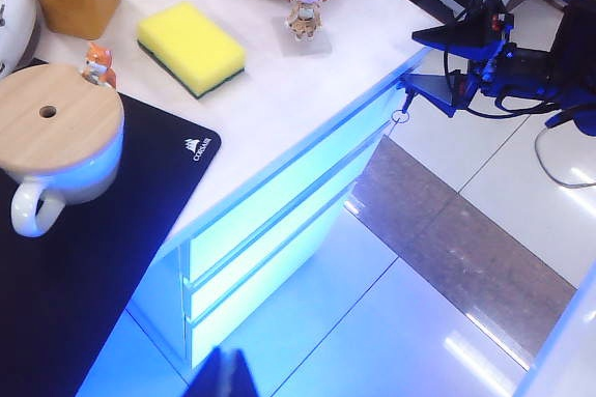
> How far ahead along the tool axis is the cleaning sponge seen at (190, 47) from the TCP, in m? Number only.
0.419
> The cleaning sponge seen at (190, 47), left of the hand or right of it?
left
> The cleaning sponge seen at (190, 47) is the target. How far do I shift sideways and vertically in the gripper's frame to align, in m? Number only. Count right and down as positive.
-0.080, 0.047
